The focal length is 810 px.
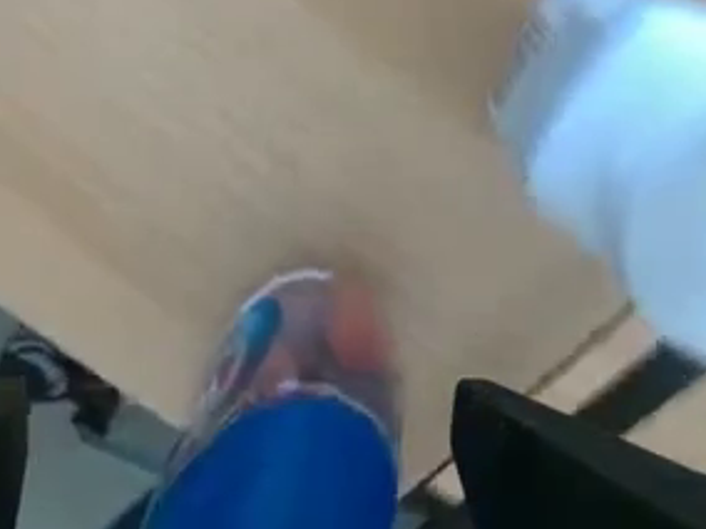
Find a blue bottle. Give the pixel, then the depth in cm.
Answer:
[267, 527], 13.1 cm

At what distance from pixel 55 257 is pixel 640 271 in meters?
0.149

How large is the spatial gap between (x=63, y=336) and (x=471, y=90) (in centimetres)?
12.5

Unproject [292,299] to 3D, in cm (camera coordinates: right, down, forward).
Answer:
(-1.4, 0.8, 18.1)

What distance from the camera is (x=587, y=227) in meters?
0.128

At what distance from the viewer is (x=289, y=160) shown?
0.194 metres

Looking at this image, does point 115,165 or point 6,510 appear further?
point 115,165

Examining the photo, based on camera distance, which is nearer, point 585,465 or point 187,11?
point 585,465

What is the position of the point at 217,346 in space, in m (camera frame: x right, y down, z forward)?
(-0.037, 0.022, 0.215)

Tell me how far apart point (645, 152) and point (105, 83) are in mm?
124

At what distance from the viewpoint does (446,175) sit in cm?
19.4

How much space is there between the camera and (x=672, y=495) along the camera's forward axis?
0.258 feet

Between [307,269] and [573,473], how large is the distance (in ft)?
0.409

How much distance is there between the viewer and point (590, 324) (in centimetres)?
20.7

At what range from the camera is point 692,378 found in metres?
0.174

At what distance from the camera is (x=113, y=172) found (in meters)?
0.197

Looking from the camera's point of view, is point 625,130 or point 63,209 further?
point 63,209

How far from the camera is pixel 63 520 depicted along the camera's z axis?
1.459m
